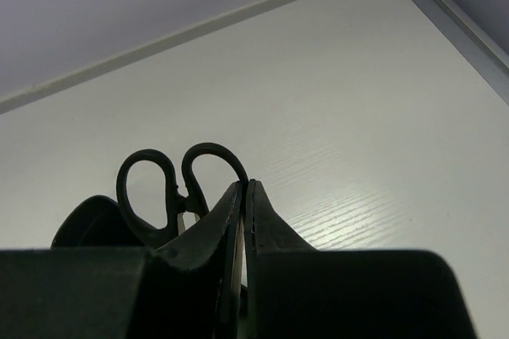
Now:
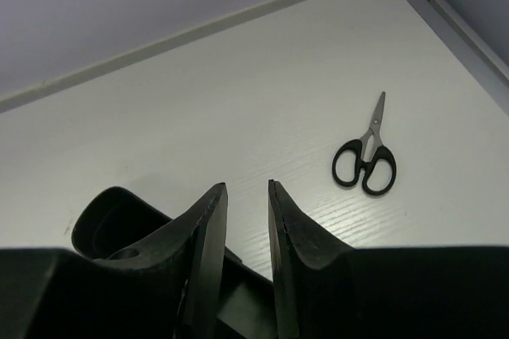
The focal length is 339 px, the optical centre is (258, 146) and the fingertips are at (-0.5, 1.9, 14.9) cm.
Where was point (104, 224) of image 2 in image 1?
[87, 235]
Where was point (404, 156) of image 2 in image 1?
[409, 158]
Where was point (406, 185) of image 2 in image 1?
[411, 187]
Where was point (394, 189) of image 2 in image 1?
[399, 192]
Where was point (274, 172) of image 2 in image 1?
[271, 176]
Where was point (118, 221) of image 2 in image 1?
[102, 232]
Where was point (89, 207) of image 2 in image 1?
[70, 218]
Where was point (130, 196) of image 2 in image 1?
[113, 206]
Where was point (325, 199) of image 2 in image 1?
[325, 205]
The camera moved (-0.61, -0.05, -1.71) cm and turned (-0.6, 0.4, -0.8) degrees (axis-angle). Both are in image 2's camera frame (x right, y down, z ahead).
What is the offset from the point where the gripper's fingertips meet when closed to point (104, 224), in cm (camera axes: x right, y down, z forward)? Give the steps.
In image 1: (87, 235)
Lens distortion: small
Corrected for the turn = (87, 235) rotated by (0.6, -0.4, 0.8) degrees = (83, 229)
Disparity in x = 83 - 104 = -21 px
Pixels from centre = 83 - 258 = -175 px
Depth = (focal length · move right - pixels from centre · move ahead) / disparity = (339 · (-0.61) - (-175) · (-1.71)) / (-21) = (-206.79 - 299.25) / (-21) = -506.04 / (-21) = 24.1 cm
Right of the camera ≈ -11.1 cm
Down from the camera ≈ 5.6 cm
Offset = (right, down, depth) - fingertips = (-11.1, 5.6, 24.1) - (-0.5, 1.9, 14.9) = (-10.6, 3.7, 9.2) cm
Is that point where the fingertips would close? no
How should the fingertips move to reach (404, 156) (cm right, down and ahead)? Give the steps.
In image 1: (409, 158)
Lens distortion: small
Corrected for the turn = (409, 158) rotated by (0.6, -0.4, 0.8) degrees = (406, 156)
Disparity in x = 406 - 404 = 2 px, too small to triangulate
Depth by eye ≈ 32.1 cm
Right of the camera = (x - centre x) · depth / focal length = (404 - 258) · 32.1 / 339 = 13.8 cm
Down from the camera = (y - centre y) · depth / focal length = (156 - 146) · 32.1 / 339 = 0.9 cm
Offset = (right, down, depth) - fingertips = (13.8, 0.9, 32.1) - (-0.5, 1.9, 14.9) = (14.3, -1.0, 17.2) cm
Is that point where the fingertips would close? no
